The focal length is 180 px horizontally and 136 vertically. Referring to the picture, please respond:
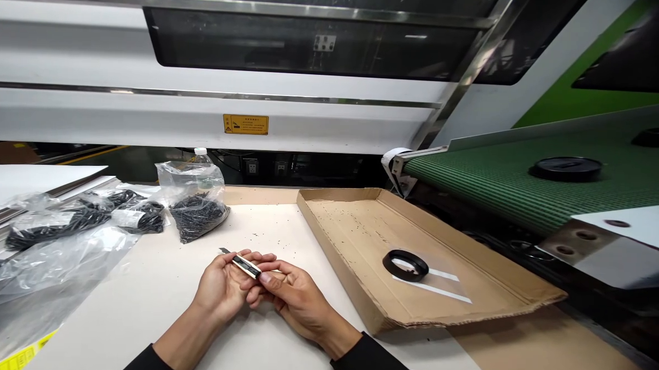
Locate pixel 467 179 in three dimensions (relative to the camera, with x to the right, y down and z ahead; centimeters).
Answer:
(26.0, -1.5, 45.0)

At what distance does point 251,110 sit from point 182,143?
0.32m

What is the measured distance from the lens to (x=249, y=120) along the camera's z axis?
1.738 ft

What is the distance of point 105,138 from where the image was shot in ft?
1.39

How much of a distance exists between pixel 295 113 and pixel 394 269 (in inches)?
23.15

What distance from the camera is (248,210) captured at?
504 millimetres

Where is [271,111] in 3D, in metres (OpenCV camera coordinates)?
(-0.176, -0.307, 0.521)

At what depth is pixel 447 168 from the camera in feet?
1.62

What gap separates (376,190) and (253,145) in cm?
49.3

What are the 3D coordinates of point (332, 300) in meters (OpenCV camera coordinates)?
(0.005, 0.263, 0.314)

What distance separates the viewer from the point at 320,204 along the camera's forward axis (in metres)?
0.62

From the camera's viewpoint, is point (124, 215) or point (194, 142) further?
point (194, 142)

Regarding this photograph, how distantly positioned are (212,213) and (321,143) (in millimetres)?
478

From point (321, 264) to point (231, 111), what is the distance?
613 millimetres

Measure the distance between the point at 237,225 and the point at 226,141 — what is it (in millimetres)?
393

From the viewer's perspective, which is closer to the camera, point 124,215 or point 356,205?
point 124,215

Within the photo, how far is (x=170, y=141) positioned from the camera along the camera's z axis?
19.92 inches

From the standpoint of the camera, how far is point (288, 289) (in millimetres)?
236

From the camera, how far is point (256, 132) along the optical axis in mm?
563

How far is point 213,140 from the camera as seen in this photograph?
0.53 m

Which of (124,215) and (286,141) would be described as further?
(286,141)
